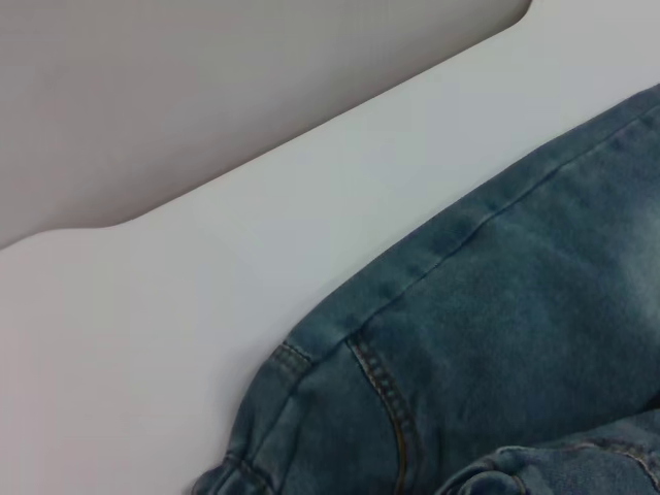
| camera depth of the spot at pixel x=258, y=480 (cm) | 28.2 |
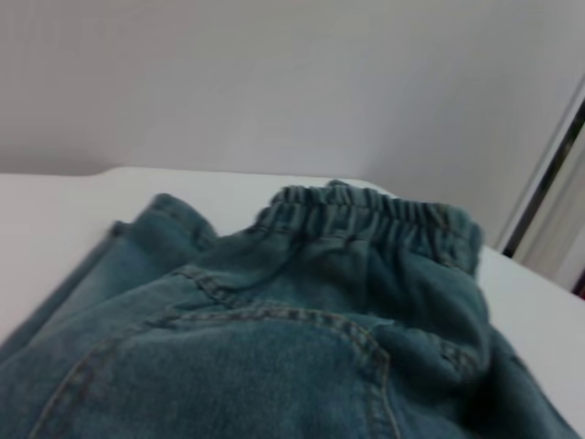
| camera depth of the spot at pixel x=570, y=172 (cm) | 203.5 |
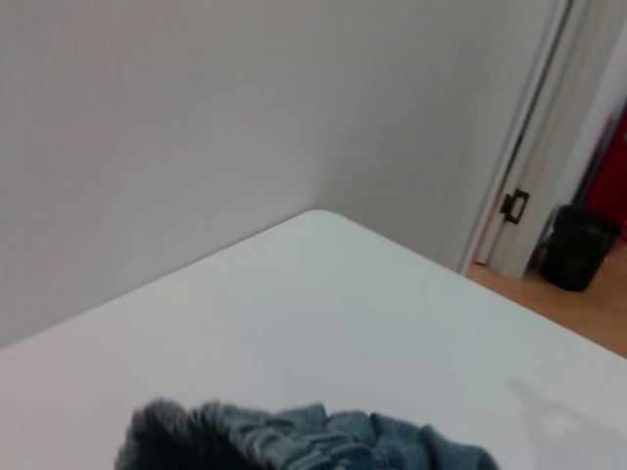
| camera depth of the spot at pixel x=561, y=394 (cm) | 46.2 |
